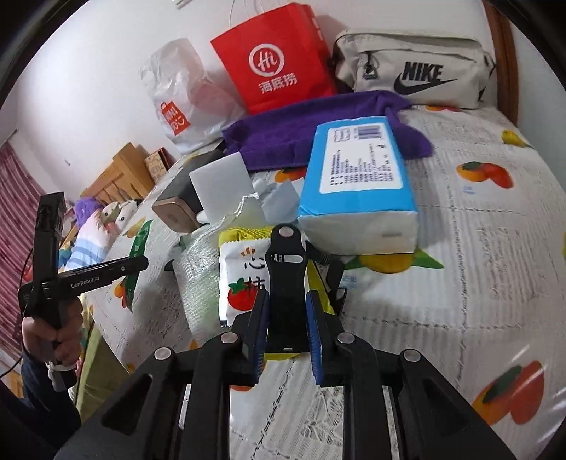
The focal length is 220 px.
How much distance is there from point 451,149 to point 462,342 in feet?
0.831

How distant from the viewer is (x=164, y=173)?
86.3 cm

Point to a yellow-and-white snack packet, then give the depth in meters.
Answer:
[237,282], 0.126 meters

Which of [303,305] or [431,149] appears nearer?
[303,305]

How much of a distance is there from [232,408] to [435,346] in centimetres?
16.0

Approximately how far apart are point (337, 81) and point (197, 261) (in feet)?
1.602

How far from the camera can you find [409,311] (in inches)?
5.38

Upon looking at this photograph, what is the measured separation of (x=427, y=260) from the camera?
0.505ft

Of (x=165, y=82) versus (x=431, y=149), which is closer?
(x=431, y=149)

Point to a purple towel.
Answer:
[301,134]

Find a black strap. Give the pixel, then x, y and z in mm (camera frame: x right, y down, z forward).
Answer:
(334, 272), at (34, 23, 157)

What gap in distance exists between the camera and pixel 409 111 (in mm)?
315

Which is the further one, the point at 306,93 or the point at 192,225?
the point at 306,93

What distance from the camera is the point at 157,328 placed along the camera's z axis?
20.9cm

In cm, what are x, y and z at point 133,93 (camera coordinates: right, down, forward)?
(-64.2, -61.3, 58.1)

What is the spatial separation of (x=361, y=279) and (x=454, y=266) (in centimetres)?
8.2

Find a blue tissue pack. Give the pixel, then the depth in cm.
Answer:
[357, 177], 15.8 cm

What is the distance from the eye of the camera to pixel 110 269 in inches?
6.66

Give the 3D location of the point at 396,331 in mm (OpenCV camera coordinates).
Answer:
(78, 64, 132)

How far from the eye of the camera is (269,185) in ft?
0.973

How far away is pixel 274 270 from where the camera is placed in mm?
118

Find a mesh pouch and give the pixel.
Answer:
(201,280)
